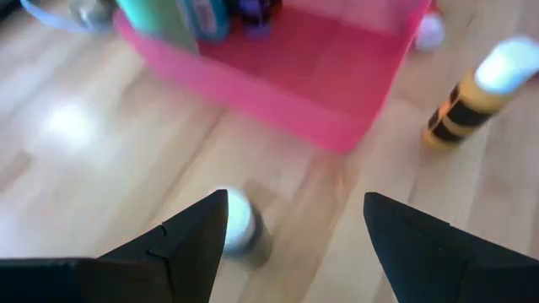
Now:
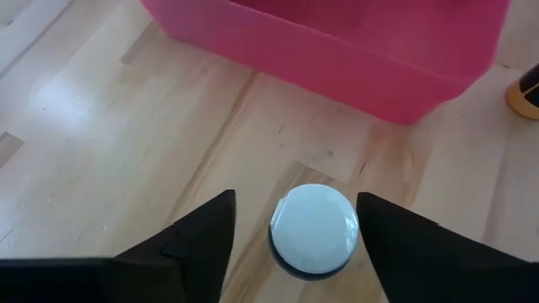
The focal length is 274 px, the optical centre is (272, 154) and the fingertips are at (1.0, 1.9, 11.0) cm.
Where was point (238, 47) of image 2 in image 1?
[210, 89]
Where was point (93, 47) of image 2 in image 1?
[98, 83]
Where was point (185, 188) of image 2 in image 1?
[162, 199]
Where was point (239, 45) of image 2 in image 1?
[211, 88]
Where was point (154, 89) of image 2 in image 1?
[145, 119]
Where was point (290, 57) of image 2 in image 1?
[247, 99]
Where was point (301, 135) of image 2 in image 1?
[258, 159]
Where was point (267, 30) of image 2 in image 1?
[227, 80]
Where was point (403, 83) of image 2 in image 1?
[324, 124]
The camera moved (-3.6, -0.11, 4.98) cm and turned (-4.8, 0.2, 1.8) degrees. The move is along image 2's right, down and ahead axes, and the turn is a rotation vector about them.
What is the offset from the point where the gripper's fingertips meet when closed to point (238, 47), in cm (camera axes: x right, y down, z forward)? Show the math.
Match in image 1: (210, 89)
Lens distortion: small
With the camera's turn undone = (210, 89) rotated by (4.8, -0.2, -1.8) degrees = (205, 66)
Disparity in x = 205 − 238 = -33 px
Pixels from centre = 205 − 272 = -67 px
Depth = (focal length × move right − pixels from centre × move ahead) / disparity = (274 × (-3.6) − (-67) × 4.98) / (-33) = (-986.4 − (-333.66)) / (-33) = -652.74 / (-33) = 19.8 cm
Right of the camera = (x − centre x) × depth / focal length = (238 − 272) × 19.8 / 274 = -2.5 cm
Down from the camera = (y − centre y) × depth / focal length = (47 − 154) × 19.8 / 274 = -7.7 cm
Offset = (right, down, depth) − fingertips = (-2.5, -7.7, 19.8) − (1.0, 1.9, 11.0) = (-3.5, -9.6, 8.8) cm
If I closed now, would that point be between the fingertips? no
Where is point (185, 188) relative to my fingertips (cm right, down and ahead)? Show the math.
Match in image 1: (162, 199)
Lens distortion: small
With the camera's turn undone = (162, 199) rotated by (4.8, -0.2, -1.8) degrees = (163, 179)
Disparity in x = 163 − 185 = -22 px
Pixels from centre = 163 − 272 = -109 px
Depth = (focal length × move right − pixels from centre × move ahead) / disparity = (274 × (-3.6) − (-109) × 4.98) / (-22) = (-986.4 − (-542.82)) / (-22) = -443.58 / (-22) = 20.2 cm
Right of the camera = (x − centre x) × depth / focal length = (185 − 272) × 20.2 / 274 = -6.4 cm
Down from the camera = (y − centre y) × depth / focal length = (188 − 154) × 20.2 / 274 = 2.5 cm
Offset = (right, down, depth) − fingertips = (-6.4, 2.5, 20.2) − (1.0, 1.9, 11.0) = (-7.4, 0.6, 9.2) cm
If I closed now, would that point be between the fingertips? no
